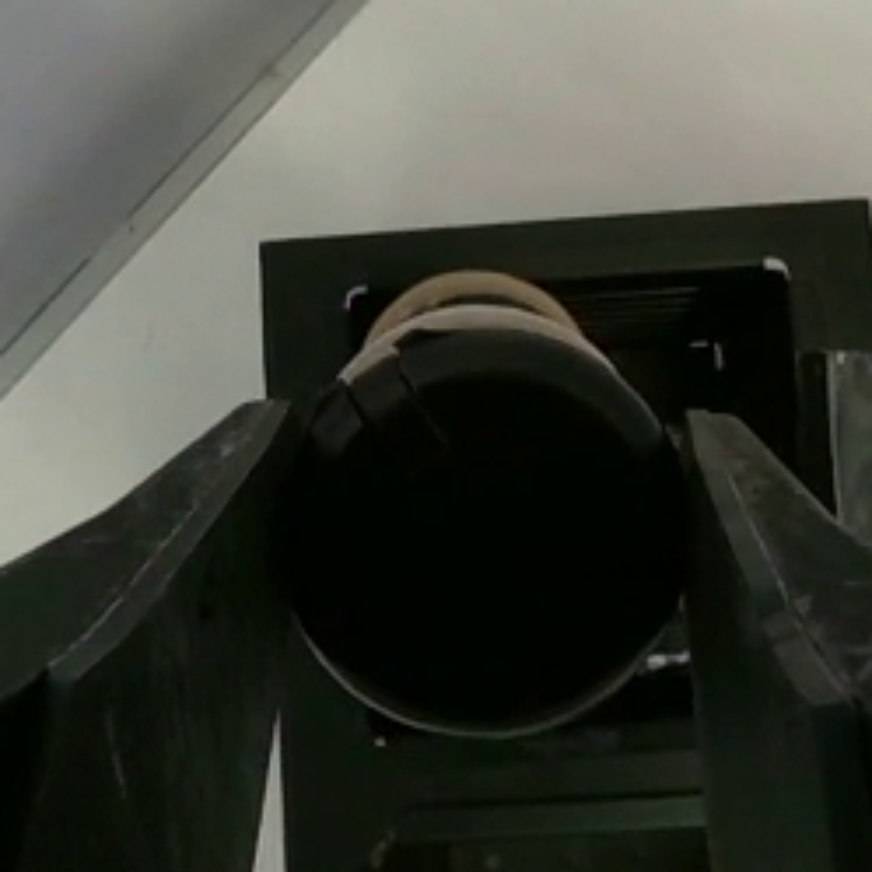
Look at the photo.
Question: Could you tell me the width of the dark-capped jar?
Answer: about 0.04 m

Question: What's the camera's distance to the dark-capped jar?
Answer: about 0.14 m

